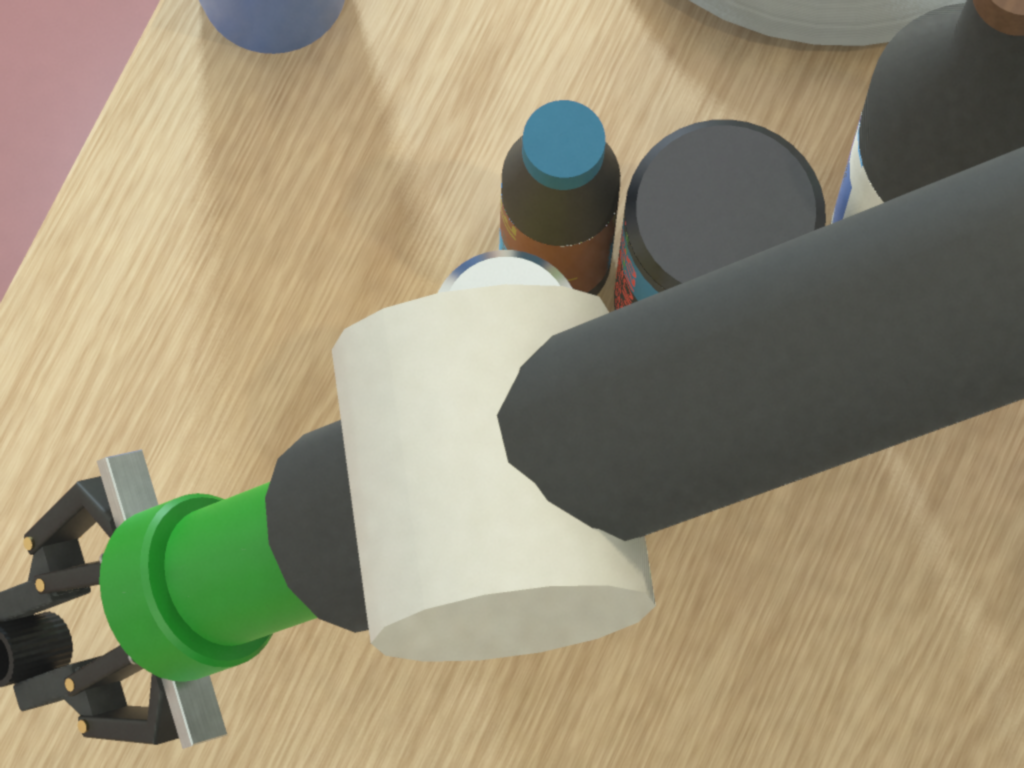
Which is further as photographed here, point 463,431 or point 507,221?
point 507,221

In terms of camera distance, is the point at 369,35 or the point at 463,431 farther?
the point at 369,35

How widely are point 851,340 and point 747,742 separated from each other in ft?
1.325

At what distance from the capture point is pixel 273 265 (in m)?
1.488

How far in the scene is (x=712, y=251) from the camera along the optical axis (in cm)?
137.6

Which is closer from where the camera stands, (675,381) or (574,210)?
(675,381)

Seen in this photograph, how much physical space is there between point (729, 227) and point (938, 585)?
0.578 feet

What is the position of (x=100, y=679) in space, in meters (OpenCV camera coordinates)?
(-0.141, 0.101, 1.291)

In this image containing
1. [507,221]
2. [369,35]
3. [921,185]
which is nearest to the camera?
[921,185]

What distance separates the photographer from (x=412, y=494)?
3.689 feet

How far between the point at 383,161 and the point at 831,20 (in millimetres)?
187

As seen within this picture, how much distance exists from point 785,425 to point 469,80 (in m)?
0.464

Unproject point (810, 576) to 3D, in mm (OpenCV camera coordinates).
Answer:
(115, 74, 1454)

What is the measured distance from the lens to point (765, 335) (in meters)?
1.074

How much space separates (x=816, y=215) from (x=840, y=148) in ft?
0.429

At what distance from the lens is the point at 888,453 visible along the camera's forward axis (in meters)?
1.469

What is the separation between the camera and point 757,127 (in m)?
1.393

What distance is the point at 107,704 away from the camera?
1.306 m

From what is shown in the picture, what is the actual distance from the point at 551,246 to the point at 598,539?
303 mm

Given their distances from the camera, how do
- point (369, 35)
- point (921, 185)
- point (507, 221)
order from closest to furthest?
point (921, 185)
point (507, 221)
point (369, 35)

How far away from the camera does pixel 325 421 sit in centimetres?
146.9

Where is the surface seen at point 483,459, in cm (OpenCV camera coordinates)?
(-0.8, 2.2, 112.0)

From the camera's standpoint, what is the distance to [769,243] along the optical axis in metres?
1.377
